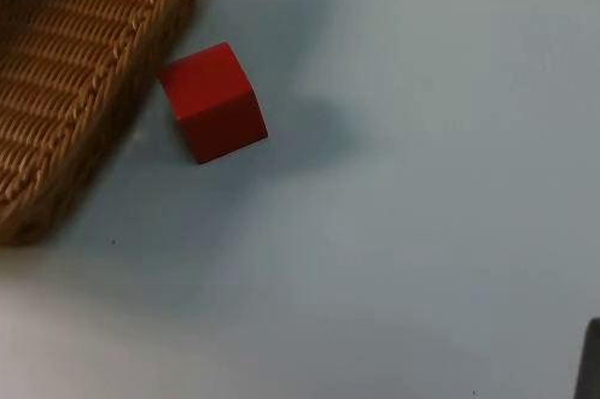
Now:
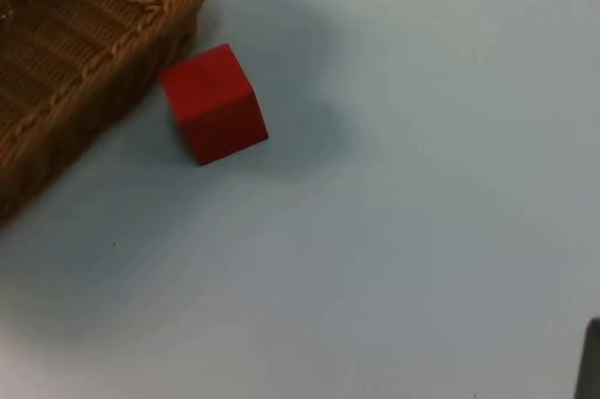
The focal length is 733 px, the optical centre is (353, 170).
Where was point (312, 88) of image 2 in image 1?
[312, 85]
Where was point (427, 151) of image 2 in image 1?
[428, 148]
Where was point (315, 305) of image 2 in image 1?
[315, 303]
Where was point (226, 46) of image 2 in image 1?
[225, 45]
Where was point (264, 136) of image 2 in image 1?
[264, 135]
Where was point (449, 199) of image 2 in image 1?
[450, 197]
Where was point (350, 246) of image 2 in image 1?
[350, 244]
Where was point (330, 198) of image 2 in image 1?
[330, 195]
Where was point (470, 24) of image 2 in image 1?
[470, 21]
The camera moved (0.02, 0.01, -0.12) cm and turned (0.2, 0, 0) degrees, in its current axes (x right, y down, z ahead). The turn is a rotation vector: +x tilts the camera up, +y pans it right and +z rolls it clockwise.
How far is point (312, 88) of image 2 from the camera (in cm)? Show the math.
Match in image 1: (312, 85)
Lens distortion: small
With the camera's turn undone = (312, 85) rotated by (-0.2, 0, 0) degrees = (312, 88)
Disparity in x = 312 - 312 = 0 px, too small to triangulate
Estimated depth ≈ 51.3 cm
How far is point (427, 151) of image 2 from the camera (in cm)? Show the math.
Match in image 1: (428, 148)
Lens distortion: small
With the camera's turn undone = (428, 148) rotated by (-0.2, 0, 0) degrees = (428, 151)
Disparity in x = 428 - 427 = 1 px, too small to triangulate
Estimated depth ≈ 47.3 cm
